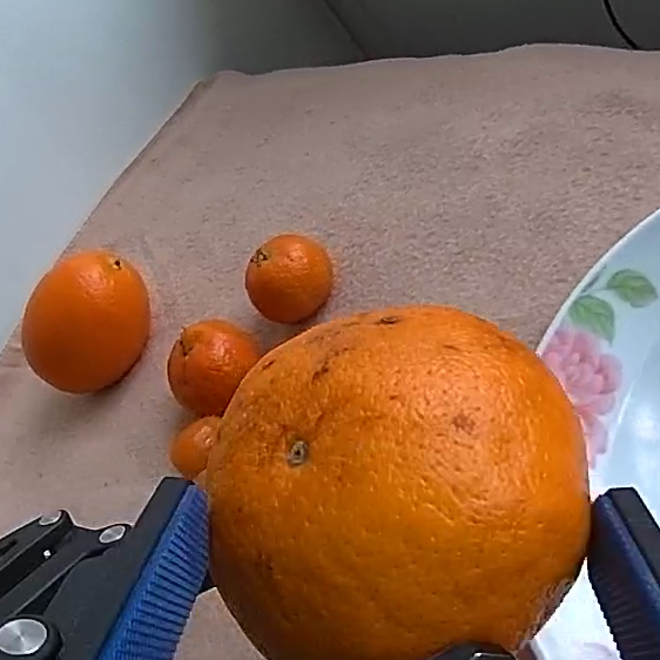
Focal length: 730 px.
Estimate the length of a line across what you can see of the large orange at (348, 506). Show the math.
Actual span ≈ 6.4 cm
Edges: (210, 546), (583, 440)
Span in the image = sqrt((583 - 210)^2 + (546 - 440)^2) = 388 px
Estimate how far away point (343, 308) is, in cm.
30.0
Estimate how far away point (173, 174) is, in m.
0.448
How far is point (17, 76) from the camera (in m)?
0.404
